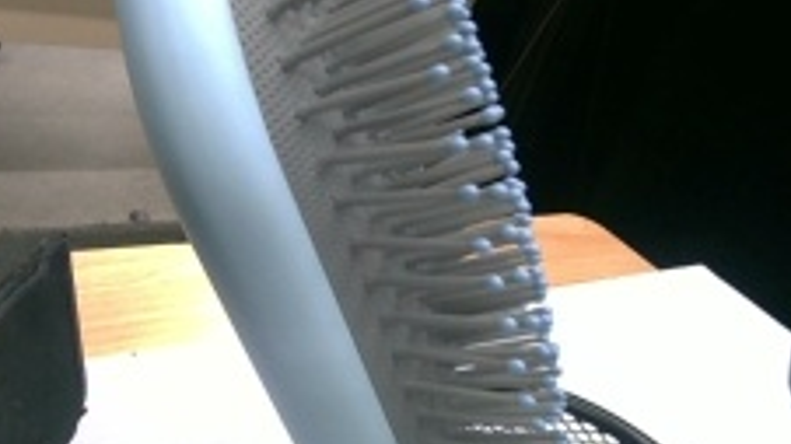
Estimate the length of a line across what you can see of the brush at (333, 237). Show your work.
Real size ≈ 4.0 cm
Edges: (212, 277), (515, 178)
Size in pixels = √((515 − 212)² + (277 − 178)²) = 319 px
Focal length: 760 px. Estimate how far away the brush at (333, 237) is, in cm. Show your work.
Depth = focal length × real size / size in pixels = 760 × 4.0 / 319 = 9.5 cm
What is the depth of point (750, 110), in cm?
125.0
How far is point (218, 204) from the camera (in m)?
0.083
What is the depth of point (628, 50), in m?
1.391
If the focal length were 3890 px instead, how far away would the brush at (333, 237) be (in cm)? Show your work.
Depth = focal length × real size / size in pixels = 3890 × 4.0 / 319 = 48.8 cm
